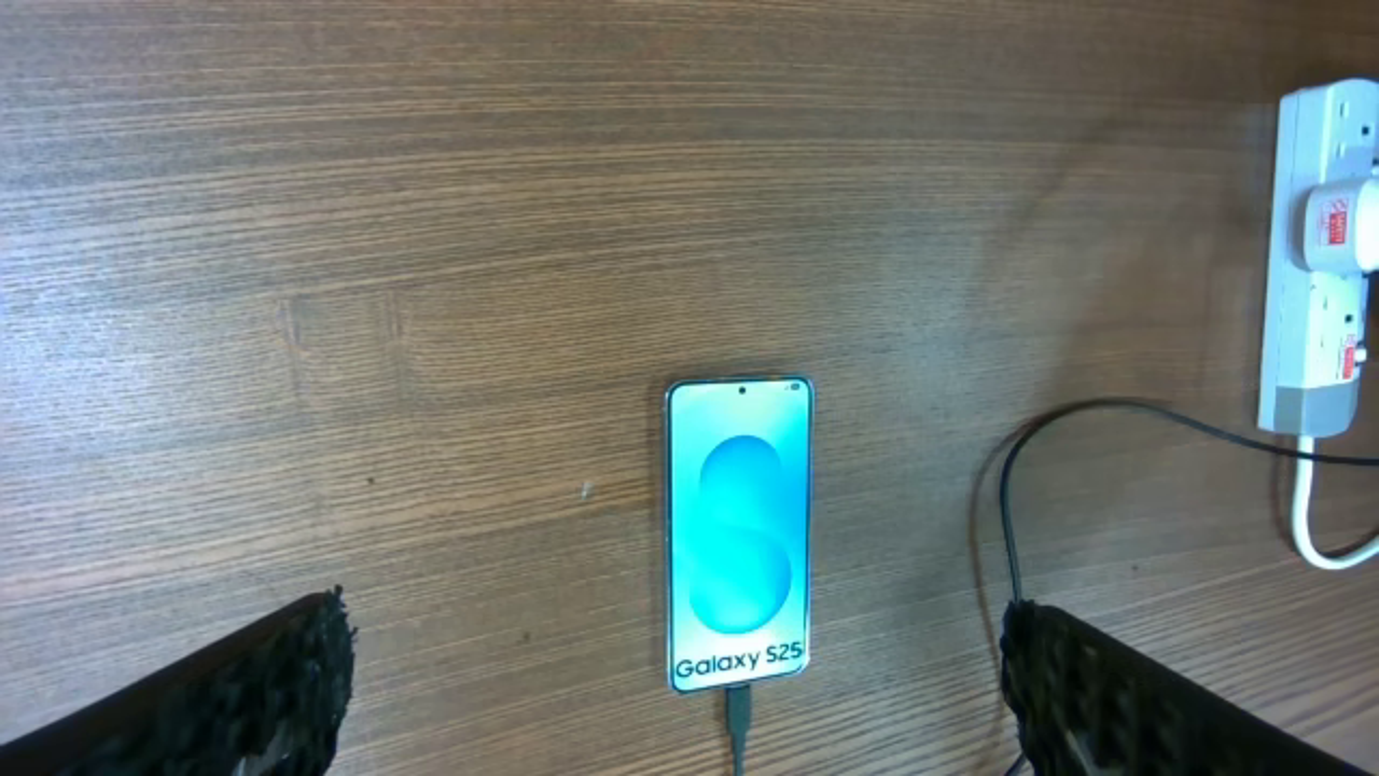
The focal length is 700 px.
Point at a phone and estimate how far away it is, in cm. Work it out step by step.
Position in the image: (740, 421)
Opposite edges: (740, 380), (740, 682)
Size in pixels = 682 - 380 = 302 px
Physical size ≈ 14.3 cm
Depth = focal length · physical size / size in pixels = 700 · 14.3 / 302 = 33.1 cm
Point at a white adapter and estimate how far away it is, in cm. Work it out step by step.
Position in the image: (1324, 233)
Opposite edges: (1309, 454), (1336, 82)
Size in pixels = √((1336 - 1309)² + (454 - 82)²) = 373 px
Physical size ≈ 22.4 cm
Depth = focal length · physical size / size in pixels = 700 · 22.4 / 373 = 42.0 cm
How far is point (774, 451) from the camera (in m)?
0.319
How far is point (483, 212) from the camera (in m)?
0.276
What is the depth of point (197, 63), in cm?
24.1
